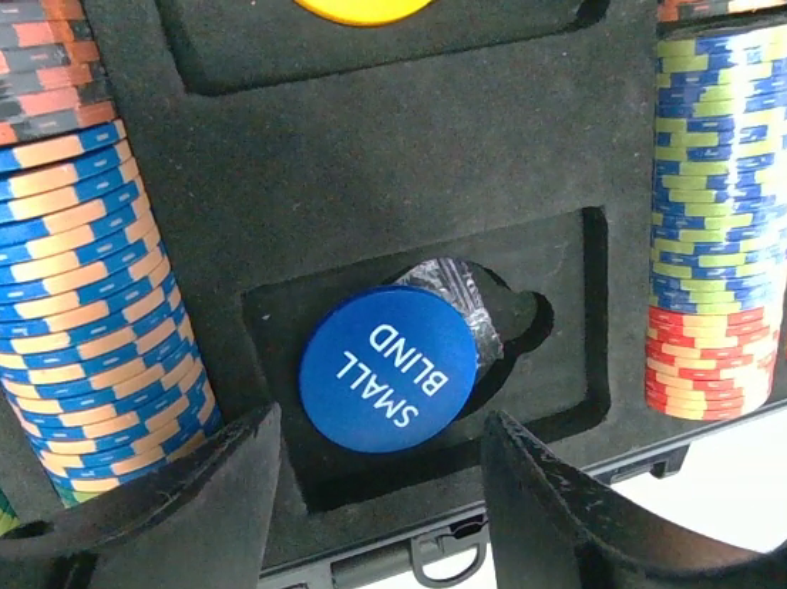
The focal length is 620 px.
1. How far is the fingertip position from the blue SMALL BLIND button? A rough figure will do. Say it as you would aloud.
seventeen millimetres
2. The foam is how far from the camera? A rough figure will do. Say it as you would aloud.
one hundred thirty-two millimetres
